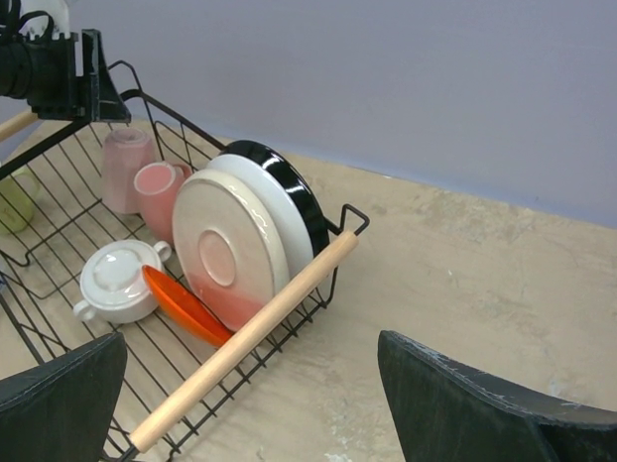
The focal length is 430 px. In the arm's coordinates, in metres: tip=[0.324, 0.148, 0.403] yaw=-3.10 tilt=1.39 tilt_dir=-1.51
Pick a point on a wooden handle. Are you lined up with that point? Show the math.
Wooden handle: pixel (243, 342)
Going straight down, the gripper lands: below the picture
Gap right in the picture ≈ -0.033 m
Gap up in the picture ≈ 0.081 m
Picture right, in the arm's axes = (cos(yaw), sin(yaw)) = (cos(-3.10), sin(-3.10)) = (-0.999, -0.042)
Picture up, in the arm's axes = (-sin(yaw), cos(yaw)) = (0.042, -0.999)
Move = gap right · picture right + gap up · picture up = -0.033 · (-0.999, -0.042) + 0.081 · (0.042, -0.999) = (0.036, -0.080) m
New position = tip + move = (0.324, 0.148) + (0.036, -0.080) = (0.360, 0.068) m
Length of the move = √(0.036² + (-0.080)²) = 0.088 m
Lined up (within 0.02 m)? 0.088 ≥ 0.02, so no
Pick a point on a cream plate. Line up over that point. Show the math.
Cream plate: pixel (228, 246)
Going straight down, the gripper lands: below the picture
Gap right in the picture ≈ -0.059 m
Gap up in the picture ≈ 0.224 m
Picture right, in the arm's axes = (cos(yaw), sin(yaw)) = (cos(-3.10), sin(-3.10)) = (-0.999, -0.042)
Picture up, in the arm's axes = (-sin(yaw), cos(yaw)) = (0.042, -0.999)
Move = gap right · picture right + gap up · picture up = -0.059 · (-0.999, -0.042) + 0.224 · (0.042, -0.999) = (0.068, -0.221) m
New position = tip + move = (0.324, 0.148) + (0.068, -0.221) = (0.392, -0.073) m
Length of the move = √(0.068² + (-0.221)²) = 0.231 m
Lined up before the move (within 0.02 m)? 0.231 ≥ 0.02, so no
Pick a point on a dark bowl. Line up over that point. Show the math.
Dark bowl: pixel (246, 149)
Going straight down, the gripper lands: below the picture
Gap right in the picture ≈ -0.028 m
Gap up in the picture ≈ 0.307 m
Picture right, in the arm's axes = (cos(yaw), sin(yaw)) = (cos(-3.10), sin(-3.10)) = (-0.999, -0.042)
Picture up, in the arm's axes = (-sin(yaw), cos(yaw)) = (0.042, -0.999)
Move = gap right · picture right + gap up · picture up = -0.028 · (-0.999, -0.042) + 0.307 · (0.042, -0.999) = (0.041, -0.306) m
New position = tip + move = (0.324, 0.148) + (0.041, -0.306) = (0.365, -0.158) m
Length of the move = √(0.041² + (-0.306)²) = 0.309 m
Lined up before the move (within 0.02 m)? 0.309 ≥ 0.02, so no
